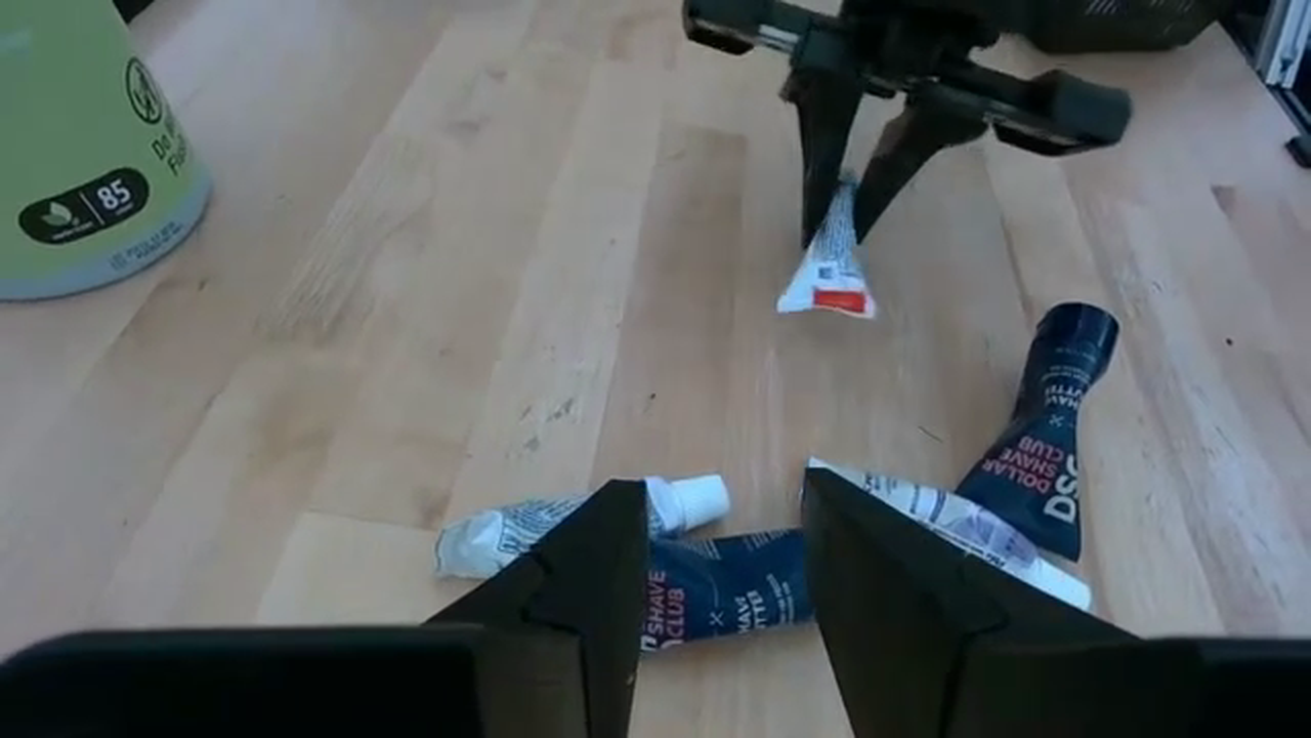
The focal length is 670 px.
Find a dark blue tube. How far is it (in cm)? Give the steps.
Position in the image: (726, 583)
Endpoints: (720, 541), (727, 635)
Apparent size = sqrt((727 - 720)^2 + (635 - 541)^2) = 94 px
True size ≈ 2.9 cm
Depth = focal length * true size / apparent size = 670 * 2.9 / 94 = 20.7 cm
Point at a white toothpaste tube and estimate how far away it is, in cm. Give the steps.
Position in the image: (945, 511)
Endpoints: (866, 471), (1088, 590)
Apparent size = sqrt((1088 - 866)^2 + (590 - 471)^2) = 252 px
True size ≈ 8.3 cm
Depth = focal length * true size / apparent size = 670 * 8.3 / 252 = 22.1 cm
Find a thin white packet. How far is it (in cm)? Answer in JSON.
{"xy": [826, 288], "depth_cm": 27.8}
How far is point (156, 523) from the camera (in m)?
0.217
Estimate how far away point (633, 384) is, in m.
0.270
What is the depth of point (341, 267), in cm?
28.7
